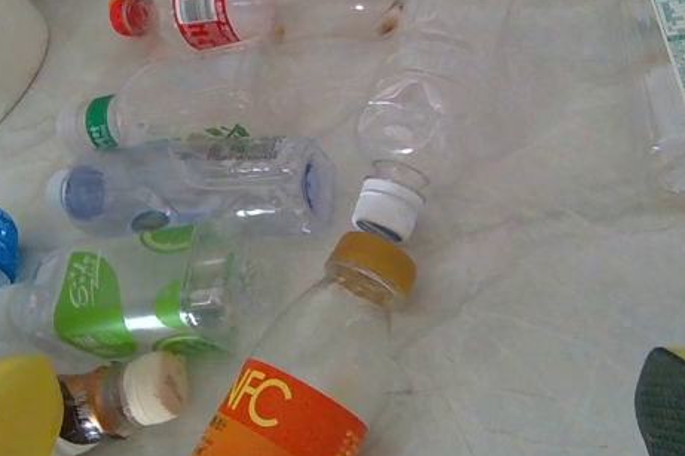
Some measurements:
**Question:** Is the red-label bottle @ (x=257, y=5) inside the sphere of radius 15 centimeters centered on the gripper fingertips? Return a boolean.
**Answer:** False

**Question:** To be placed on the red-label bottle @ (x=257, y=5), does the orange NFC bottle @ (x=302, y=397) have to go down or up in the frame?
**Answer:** Up

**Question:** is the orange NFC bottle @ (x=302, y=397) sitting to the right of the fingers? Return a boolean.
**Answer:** False

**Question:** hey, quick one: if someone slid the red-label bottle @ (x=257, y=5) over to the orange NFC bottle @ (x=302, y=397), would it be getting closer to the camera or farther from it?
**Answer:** Closer

